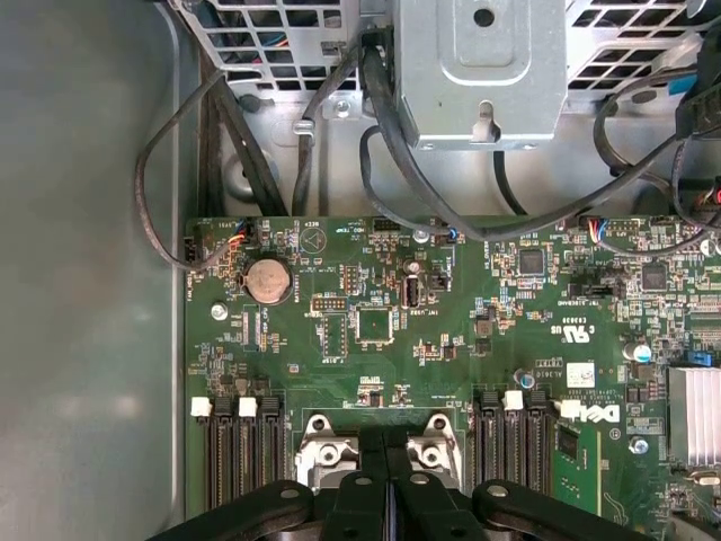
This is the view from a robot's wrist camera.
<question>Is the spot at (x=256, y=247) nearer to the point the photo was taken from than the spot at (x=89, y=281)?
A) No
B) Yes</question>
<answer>A)</answer>
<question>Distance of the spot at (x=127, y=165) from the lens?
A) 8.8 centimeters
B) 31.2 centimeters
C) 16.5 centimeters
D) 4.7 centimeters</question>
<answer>C)</answer>
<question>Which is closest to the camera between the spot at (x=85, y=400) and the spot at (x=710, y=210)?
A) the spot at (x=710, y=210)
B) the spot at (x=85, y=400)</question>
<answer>B)</answer>
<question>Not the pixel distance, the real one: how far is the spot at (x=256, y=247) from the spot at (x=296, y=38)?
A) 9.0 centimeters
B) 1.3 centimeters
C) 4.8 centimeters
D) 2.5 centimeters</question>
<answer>A)</answer>
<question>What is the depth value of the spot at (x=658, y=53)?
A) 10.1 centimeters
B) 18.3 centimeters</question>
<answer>B)</answer>
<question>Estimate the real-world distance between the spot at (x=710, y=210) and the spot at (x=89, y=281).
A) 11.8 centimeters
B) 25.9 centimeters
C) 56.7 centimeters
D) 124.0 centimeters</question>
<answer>B)</answer>
